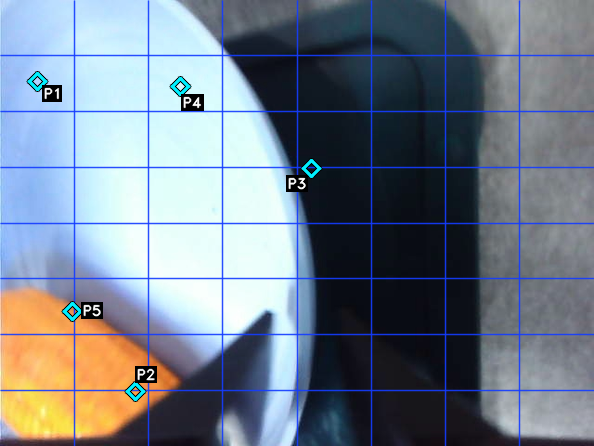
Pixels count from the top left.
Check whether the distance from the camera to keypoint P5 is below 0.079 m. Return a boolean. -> false
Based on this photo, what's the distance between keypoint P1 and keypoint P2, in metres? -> 0.132 m
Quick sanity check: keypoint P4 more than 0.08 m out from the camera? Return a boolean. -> true
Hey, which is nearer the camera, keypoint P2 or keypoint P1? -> keypoint P2
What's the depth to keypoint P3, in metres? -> 0.128 m
